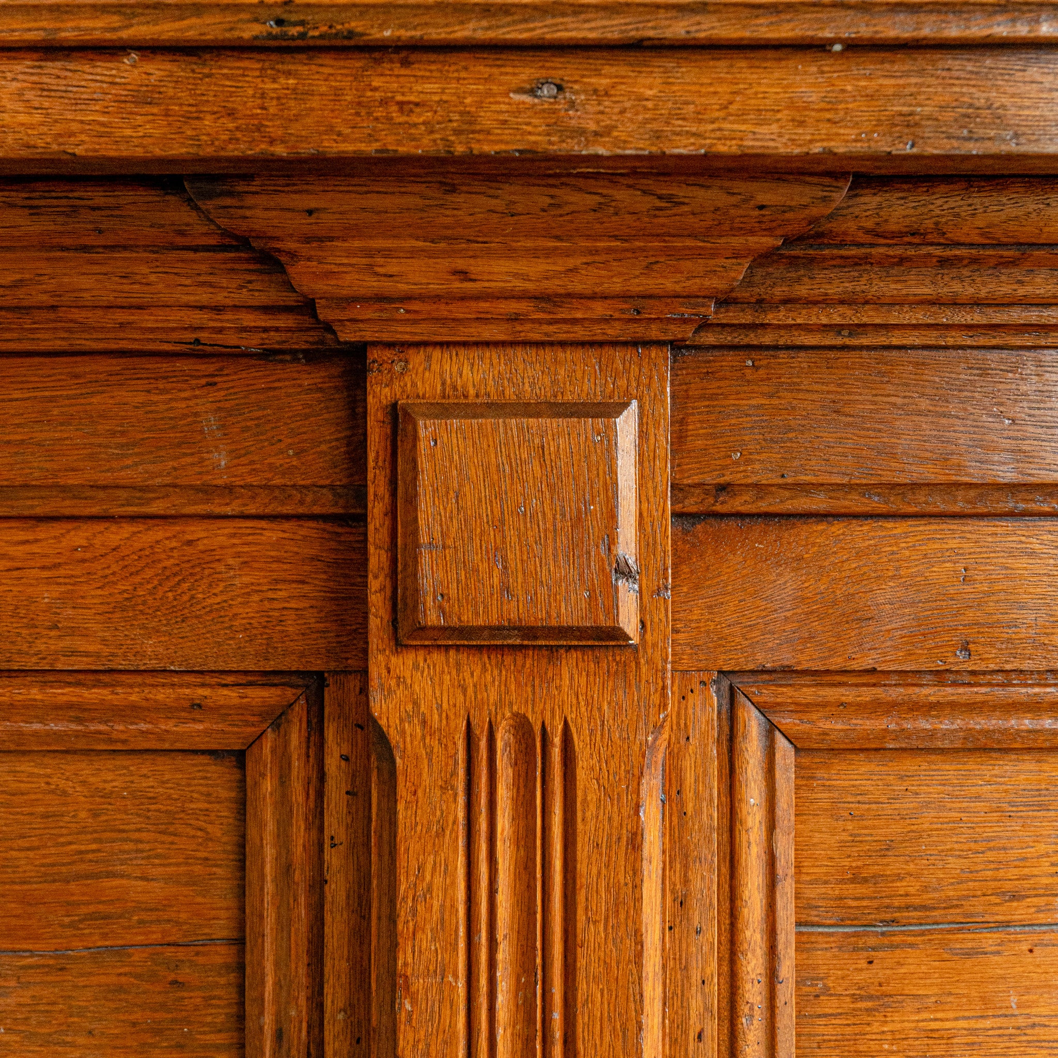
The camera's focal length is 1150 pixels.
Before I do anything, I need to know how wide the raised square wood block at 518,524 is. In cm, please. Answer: Around 6.4 cm, I'd say.
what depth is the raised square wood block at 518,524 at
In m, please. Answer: I'd estimate 0.310 m.
